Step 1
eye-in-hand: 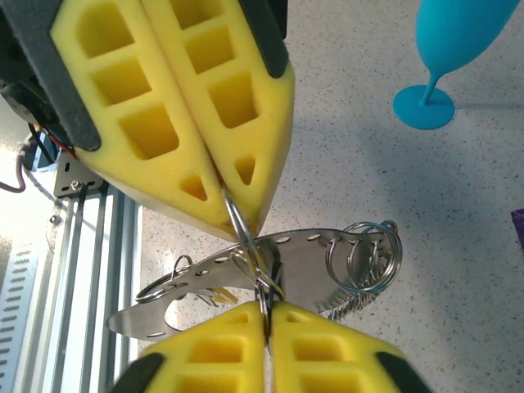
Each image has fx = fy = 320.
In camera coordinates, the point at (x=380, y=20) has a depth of 506 millimetres.
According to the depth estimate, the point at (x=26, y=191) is 433 millimetres from the camera.
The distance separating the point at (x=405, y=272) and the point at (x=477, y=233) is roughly 89 millimetres.
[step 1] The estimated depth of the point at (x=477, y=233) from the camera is 329 millimetres.
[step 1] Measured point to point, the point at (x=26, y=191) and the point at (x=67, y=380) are 259 millimetres apart.
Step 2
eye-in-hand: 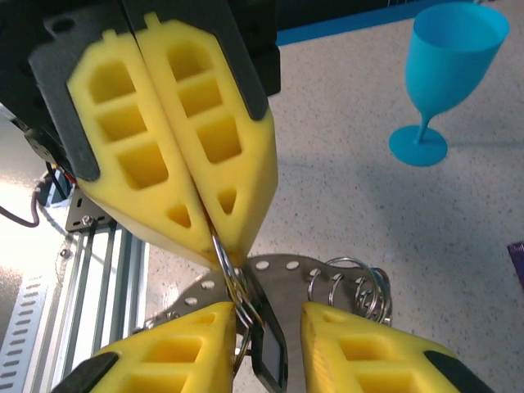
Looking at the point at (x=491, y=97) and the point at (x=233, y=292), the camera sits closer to the point at (x=233, y=292).
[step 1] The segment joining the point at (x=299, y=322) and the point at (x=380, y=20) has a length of 562 millimetres.
